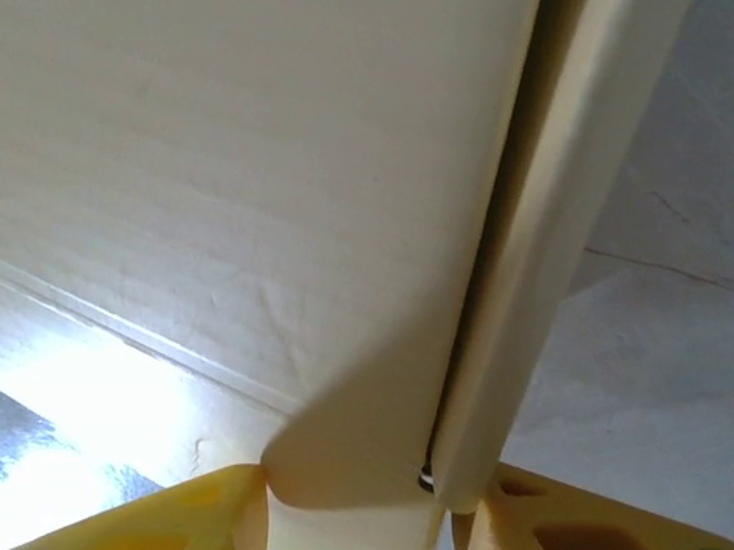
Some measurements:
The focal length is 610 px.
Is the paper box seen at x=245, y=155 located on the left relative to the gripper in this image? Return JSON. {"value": true}
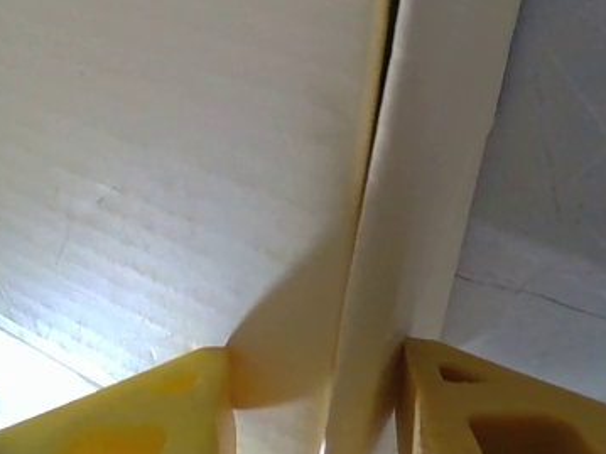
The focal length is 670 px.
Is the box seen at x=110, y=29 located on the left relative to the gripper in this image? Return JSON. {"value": true}
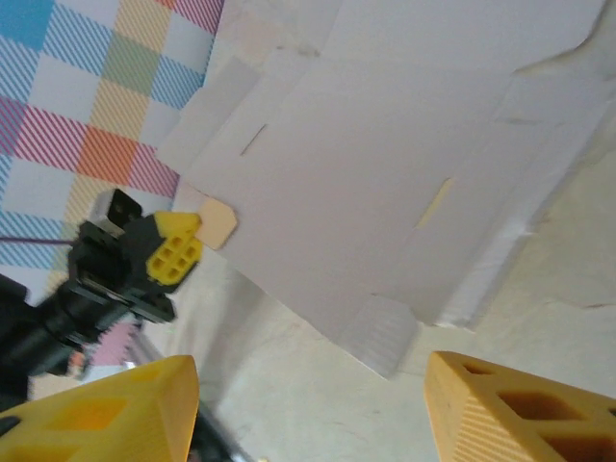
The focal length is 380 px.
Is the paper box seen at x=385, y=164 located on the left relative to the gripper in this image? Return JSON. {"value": false}
